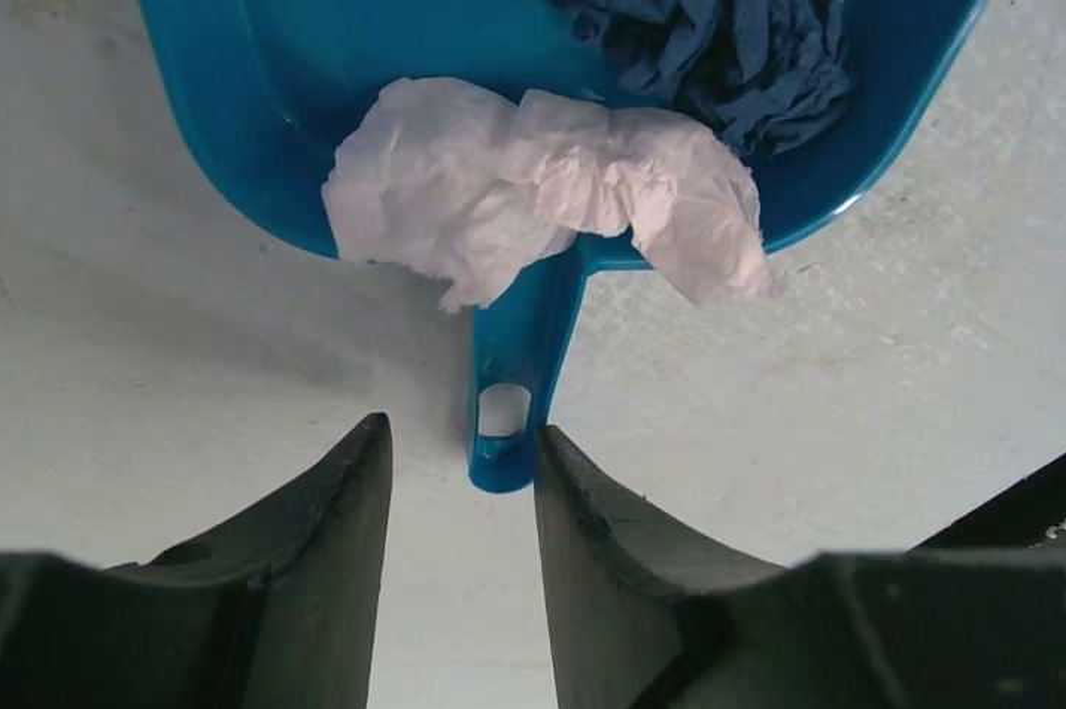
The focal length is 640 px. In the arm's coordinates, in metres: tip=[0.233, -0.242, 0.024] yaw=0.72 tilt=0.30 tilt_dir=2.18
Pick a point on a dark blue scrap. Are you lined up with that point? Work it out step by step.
Dark blue scrap: at (737, 60)
Spot straight below the gripper: (457, 398)
Error right in the image ≈ 0.047 m
Error up in the image ≈ 0.080 m
Image right, in the arm's axes = (cos(yaw), sin(yaw)) = (cos(0.72), sin(0.72)) = (0.752, 0.659)
Image up, in the arm's axes = (-sin(yaw), cos(yaw)) = (-0.659, 0.752)
Move = error right · image right + error up · image up = 0.047 · (0.752, 0.659) + 0.080 · (-0.659, 0.752) = (-0.017, 0.091) m
Target = tip + move = (0.233, -0.242) + (-0.017, 0.091) = (0.216, -0.151) m
Length of the move = √((-0.017)² + 0.091²) = 0.093 m
Lined up (within 0.02 m)? 0.093 ≥ 0.02, so no
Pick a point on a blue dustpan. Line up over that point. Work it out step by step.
Blue dustpan: at (275, 66)
Spot straight below the gripper: (457, 398)
Error right in the image ≈ -0.032 m
Error up in the image ≈ 0.079 m
Image right, in the arm's axes = (cos(yaw), sin(yaw)) = (cos(0.72), sin(0.72)) = (0.752, 0.659)
Image up, in the arm's axes = (-sin(yaw), cos(yaw)) = (-0.659, 0.752)
Move = error right · image right + error up · image up = -0.032 · (0.752, 0.659) + 0.079 · (-0.659, 0.752) = (-0.076, 0.038) m
Target = tip + move = (0.233, -0.242) + (-0.076, 0.038) = (0.157, -0.204) m
Length of the move = √((-0.076)² + 0.038²) = 0.085 m
Already lined up (within 0.02 m)? 0.085 ≥ 0.02, so no
